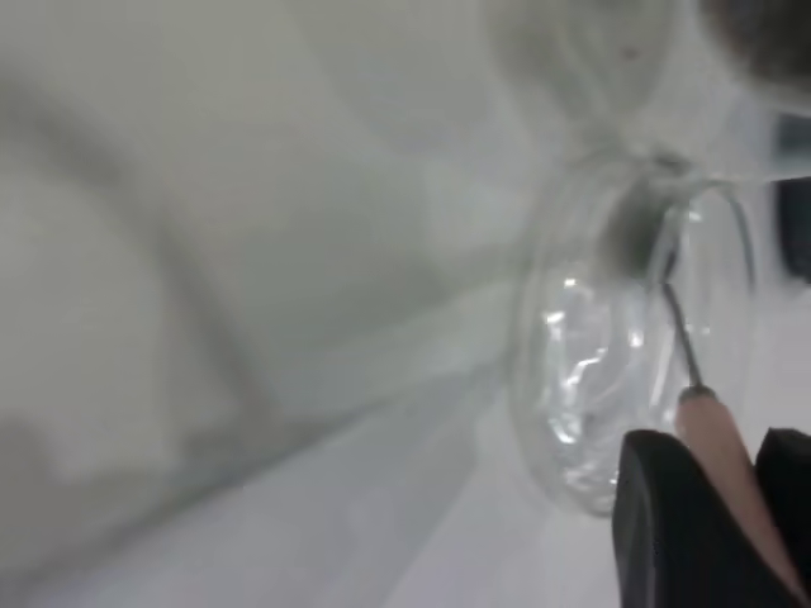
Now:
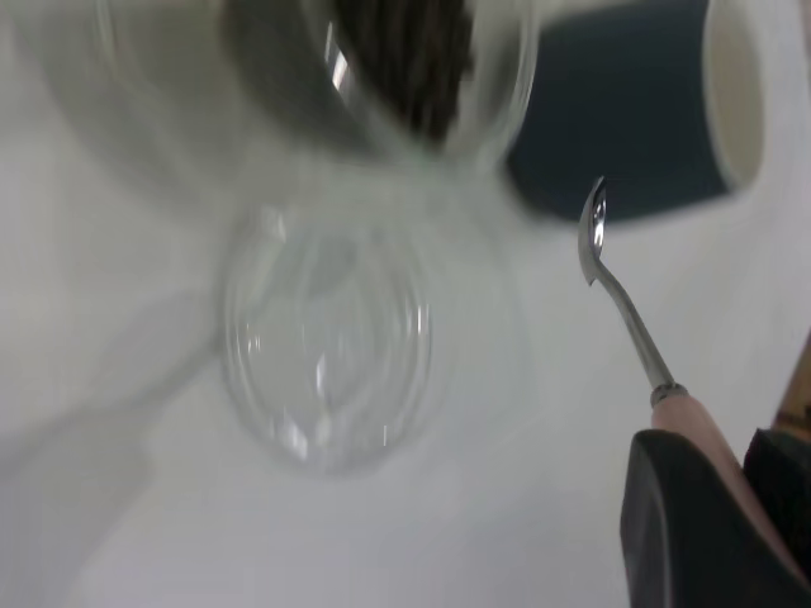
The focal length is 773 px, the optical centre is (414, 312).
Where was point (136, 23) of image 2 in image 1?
out of view
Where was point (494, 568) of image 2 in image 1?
out of view
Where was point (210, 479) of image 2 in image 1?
[498, 475]
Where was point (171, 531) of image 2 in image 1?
[449, 531]
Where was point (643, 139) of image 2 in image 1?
out of view
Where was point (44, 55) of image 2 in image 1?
out of view
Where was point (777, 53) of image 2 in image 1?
out of view
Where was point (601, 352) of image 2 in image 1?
out of view
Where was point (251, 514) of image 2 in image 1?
[522, 537]
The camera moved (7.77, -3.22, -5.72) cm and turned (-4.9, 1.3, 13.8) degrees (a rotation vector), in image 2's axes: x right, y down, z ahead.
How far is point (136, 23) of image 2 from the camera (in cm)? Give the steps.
Match in image 1: out of view, so can't triangulate
Estimated depth ≈ 20.5 cm
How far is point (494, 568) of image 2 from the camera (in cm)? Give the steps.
Match in image 1: out of view, so can't triangulate
Estimated depth ≈ 32.7 cm
